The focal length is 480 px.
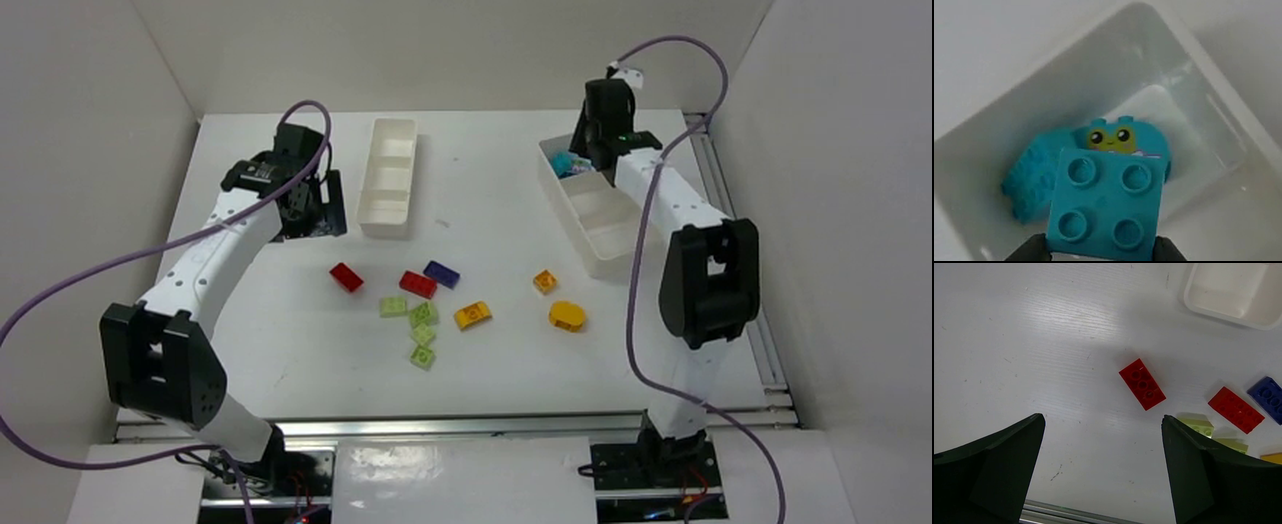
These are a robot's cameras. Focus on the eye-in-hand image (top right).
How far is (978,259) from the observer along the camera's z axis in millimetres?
221

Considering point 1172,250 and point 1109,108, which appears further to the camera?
point 1109,108

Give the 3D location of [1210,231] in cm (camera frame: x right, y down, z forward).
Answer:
(6.2, 6.1, 28.5)

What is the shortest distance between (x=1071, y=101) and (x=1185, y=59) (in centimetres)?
7.3

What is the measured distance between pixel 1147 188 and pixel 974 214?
14.0 cm

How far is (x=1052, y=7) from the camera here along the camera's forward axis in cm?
33.3

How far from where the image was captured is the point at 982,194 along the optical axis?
0.870 feet

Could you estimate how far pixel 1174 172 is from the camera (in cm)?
29.7

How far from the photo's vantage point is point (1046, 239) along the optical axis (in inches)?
5.30

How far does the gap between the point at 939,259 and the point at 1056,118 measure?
12.7 centimetres

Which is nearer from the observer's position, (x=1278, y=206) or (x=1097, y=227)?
(x=1097, y=227)

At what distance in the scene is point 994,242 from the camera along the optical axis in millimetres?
246

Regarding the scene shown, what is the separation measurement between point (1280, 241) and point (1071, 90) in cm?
15.1

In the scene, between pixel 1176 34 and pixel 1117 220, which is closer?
pixel 1117 220

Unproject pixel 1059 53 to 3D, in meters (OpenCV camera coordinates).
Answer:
(-0.022, -0.035, 0.226)

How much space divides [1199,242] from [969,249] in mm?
137

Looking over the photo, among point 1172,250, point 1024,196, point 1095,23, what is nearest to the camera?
point 1172,250

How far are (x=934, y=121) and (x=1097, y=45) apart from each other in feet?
0.49

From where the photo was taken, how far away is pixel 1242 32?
309 millimetres

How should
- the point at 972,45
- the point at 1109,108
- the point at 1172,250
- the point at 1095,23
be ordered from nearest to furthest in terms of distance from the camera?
the point at 1172,250 < the point at 1095,23 < the point at 1109,108 < the point at 972,45

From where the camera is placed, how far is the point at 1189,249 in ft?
0.94

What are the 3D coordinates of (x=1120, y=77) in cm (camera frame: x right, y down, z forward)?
(0.7, -3.0, 28.6)

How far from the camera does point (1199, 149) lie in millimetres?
297
